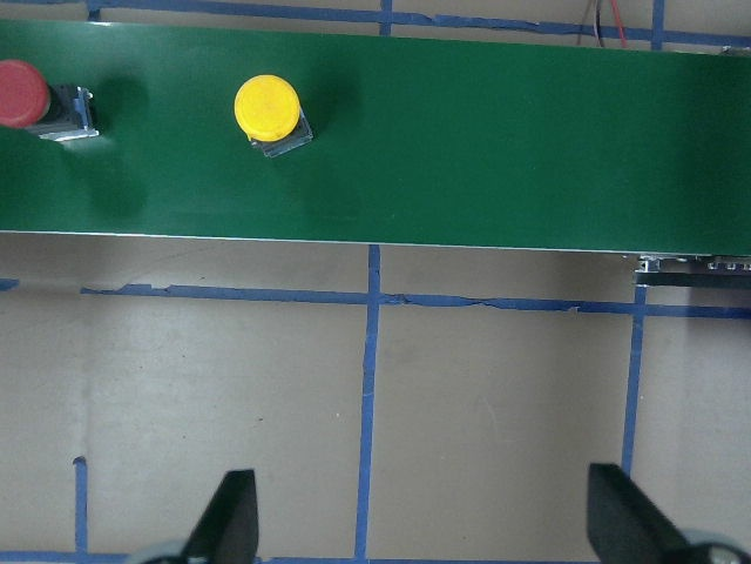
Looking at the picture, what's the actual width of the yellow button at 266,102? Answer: approximately 0.040 m
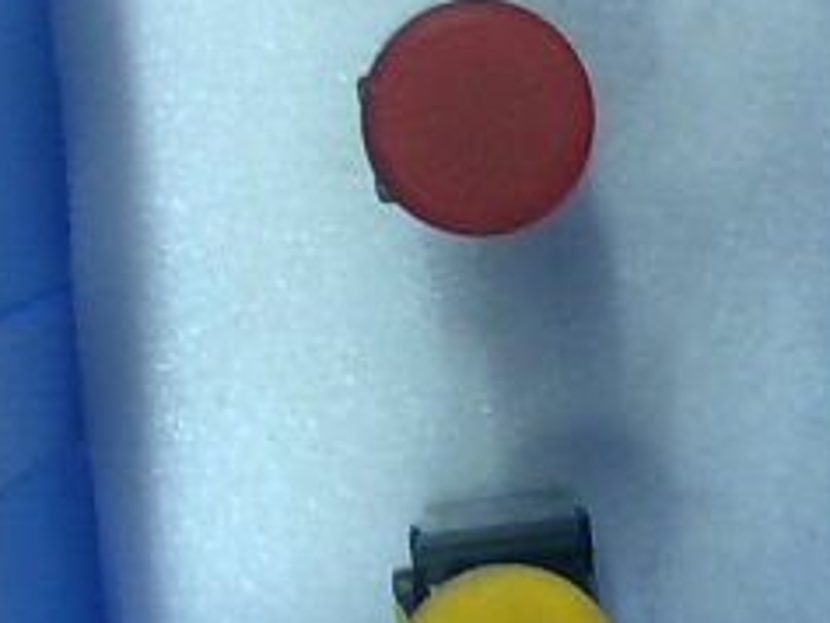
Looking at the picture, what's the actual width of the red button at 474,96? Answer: approximately 0.037 m
